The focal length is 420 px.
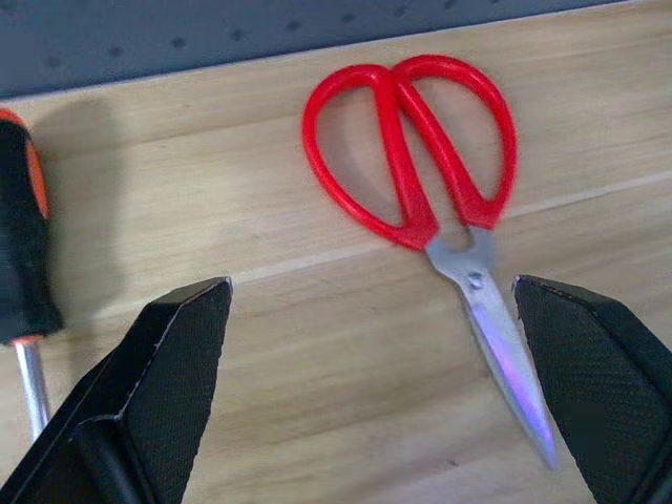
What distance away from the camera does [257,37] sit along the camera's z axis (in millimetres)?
195

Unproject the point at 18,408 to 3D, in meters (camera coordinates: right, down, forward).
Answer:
(-0.106, 0.052, 0.137)

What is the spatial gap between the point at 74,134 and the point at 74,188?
0.027 metres

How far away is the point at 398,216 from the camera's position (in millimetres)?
174

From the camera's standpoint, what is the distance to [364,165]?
0.594 ft

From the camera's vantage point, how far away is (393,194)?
17.8 cm

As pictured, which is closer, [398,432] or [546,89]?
[398,432]

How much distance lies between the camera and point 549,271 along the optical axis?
17.0cm

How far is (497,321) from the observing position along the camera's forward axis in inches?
6.07

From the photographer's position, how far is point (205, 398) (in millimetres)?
83

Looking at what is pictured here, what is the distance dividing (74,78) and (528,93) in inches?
8.51

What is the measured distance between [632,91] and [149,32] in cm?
23.6

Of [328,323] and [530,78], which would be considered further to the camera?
[530,78]

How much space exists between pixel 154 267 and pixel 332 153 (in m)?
0.087

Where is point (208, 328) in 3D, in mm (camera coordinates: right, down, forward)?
(-26, 15, 86)

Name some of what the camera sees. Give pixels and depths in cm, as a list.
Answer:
- black-and-orange screwdriver [22, 242]: 14.4 cm

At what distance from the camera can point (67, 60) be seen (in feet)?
0.589

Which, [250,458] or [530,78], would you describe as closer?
[250,458]
